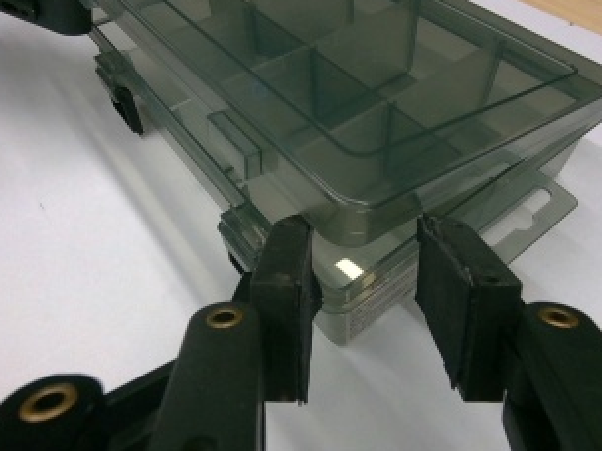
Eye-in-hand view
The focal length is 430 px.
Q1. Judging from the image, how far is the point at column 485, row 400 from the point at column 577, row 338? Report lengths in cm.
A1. 2.2

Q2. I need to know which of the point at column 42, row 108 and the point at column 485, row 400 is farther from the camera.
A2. point at column 42, row 108

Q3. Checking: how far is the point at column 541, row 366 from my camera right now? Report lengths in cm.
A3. 5.9

